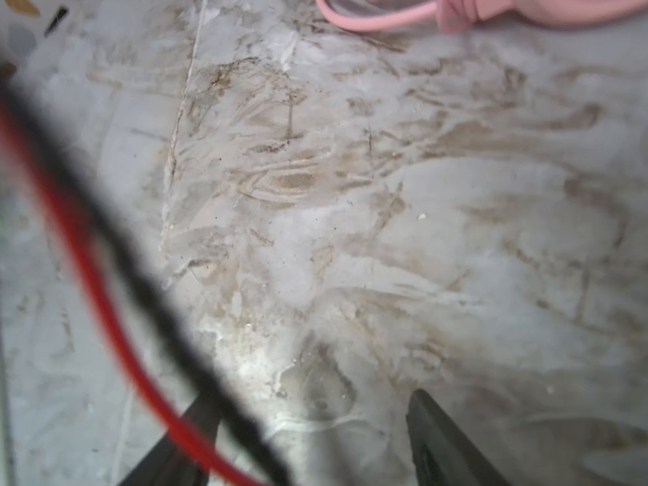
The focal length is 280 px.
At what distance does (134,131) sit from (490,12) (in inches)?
10.02

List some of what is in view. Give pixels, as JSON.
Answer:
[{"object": "cable", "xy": [124, 255]}]

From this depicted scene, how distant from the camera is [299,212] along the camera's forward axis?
6.21 inches

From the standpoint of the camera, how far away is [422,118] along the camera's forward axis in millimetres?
152

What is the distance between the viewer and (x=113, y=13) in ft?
1.035

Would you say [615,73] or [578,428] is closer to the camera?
[578,428]

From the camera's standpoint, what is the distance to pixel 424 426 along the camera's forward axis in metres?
0.083

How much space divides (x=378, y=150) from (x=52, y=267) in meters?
0.253

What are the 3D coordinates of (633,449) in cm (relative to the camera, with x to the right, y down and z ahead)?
(9.7, 6.1, 9.4)

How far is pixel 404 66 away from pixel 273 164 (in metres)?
0.093

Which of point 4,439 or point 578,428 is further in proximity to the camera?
point 4,439

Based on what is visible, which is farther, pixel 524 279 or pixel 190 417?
pixel 524 279

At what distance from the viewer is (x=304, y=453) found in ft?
0.395

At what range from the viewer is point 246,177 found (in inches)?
6.98

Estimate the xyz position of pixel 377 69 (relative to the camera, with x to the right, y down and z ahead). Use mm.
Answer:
(31, -97, 172)

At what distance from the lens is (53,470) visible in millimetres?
155

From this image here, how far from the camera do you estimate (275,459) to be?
4.84 inches

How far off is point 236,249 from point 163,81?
17.8cm
